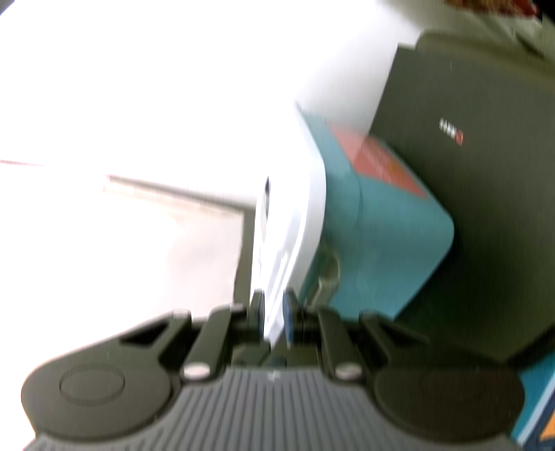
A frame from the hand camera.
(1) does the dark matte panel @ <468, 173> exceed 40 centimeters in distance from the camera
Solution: nope
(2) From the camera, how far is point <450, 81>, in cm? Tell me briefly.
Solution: Point <450, 81> has a depth from the camera of 19.7 centimeters.
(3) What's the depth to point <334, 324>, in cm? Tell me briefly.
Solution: Along the camera's viewing axis, point <334, 324> is 8.2 centimeters out.
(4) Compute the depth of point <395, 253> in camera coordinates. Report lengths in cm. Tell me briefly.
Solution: The camera sees point <395, 253> at a depth of 19.2 centimeters.
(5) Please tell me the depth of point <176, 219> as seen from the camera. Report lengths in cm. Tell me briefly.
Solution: The distance from the camera to point <176, 219> is 53.6 centimeters.
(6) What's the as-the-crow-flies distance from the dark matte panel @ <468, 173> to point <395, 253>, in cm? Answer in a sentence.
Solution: In the real scene, the dark matte panel @ <468, 173> and point <395, 253> are separated by 10.5 centimeters, point to point.
